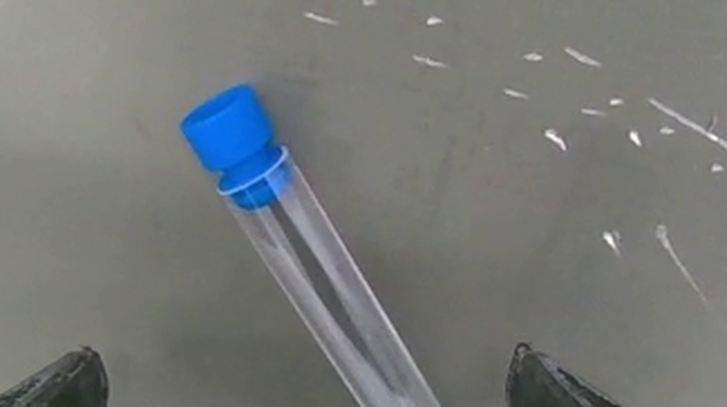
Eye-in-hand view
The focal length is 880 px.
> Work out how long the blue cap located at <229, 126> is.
Around 19 mm, longest side.
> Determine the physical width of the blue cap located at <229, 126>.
Maybe 11 mm.
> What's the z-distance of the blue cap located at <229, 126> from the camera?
Close to 134 mm.
